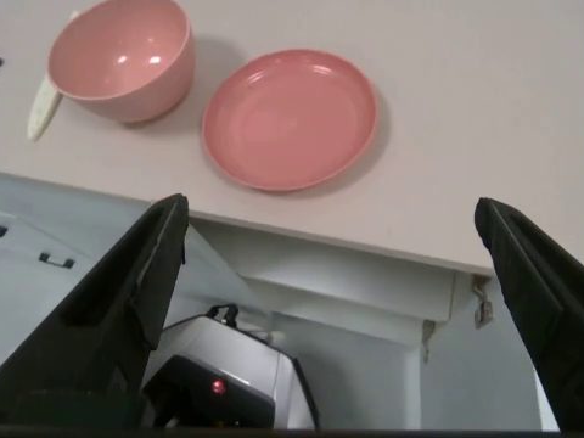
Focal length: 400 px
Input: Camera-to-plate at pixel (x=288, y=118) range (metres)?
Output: 0.437 metres
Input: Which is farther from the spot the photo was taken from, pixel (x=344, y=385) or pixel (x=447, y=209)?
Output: pixel (x=344, y=385)
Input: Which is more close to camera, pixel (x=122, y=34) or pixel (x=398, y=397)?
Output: pixel (x=122, y=34)
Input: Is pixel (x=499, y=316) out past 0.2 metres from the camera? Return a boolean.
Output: true
